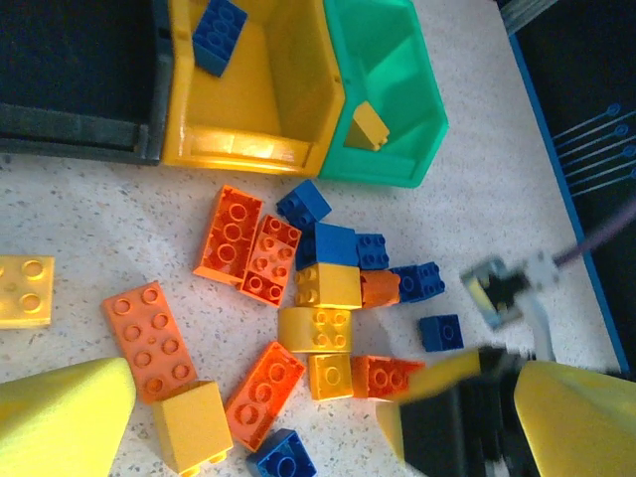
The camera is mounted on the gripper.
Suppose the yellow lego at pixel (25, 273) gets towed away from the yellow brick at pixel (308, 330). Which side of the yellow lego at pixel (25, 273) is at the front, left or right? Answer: left
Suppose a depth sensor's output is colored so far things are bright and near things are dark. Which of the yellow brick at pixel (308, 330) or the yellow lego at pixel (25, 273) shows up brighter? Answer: the yellow brick
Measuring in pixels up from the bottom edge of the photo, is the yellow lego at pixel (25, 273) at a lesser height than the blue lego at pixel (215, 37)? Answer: yes
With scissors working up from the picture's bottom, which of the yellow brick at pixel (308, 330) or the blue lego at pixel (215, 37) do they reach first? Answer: the yellow brick
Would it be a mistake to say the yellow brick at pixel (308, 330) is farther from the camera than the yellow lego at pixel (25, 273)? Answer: no
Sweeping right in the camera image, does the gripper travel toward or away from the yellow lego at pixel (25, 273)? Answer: away from
